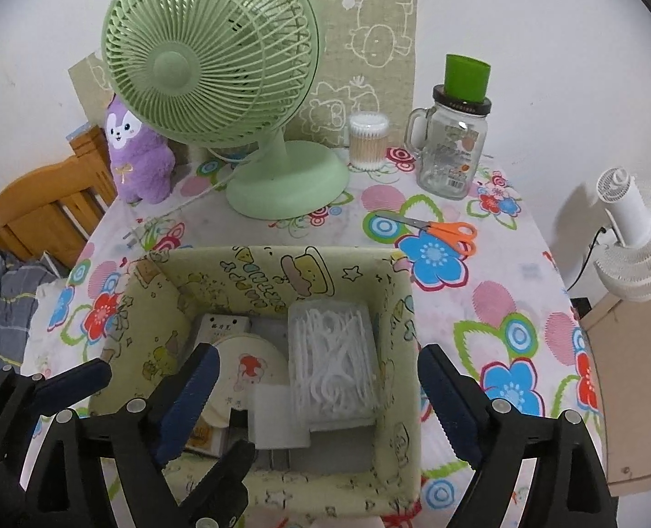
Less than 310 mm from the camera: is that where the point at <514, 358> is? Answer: Yes
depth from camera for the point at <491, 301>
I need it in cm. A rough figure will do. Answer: ~26 cm
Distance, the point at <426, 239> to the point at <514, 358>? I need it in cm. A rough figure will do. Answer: ~17 cm
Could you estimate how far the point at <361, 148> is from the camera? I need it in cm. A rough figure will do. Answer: ~37 cm
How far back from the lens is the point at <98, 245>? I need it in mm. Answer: ~354 mm
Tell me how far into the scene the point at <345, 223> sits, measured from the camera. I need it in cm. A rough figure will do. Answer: ~33 cm
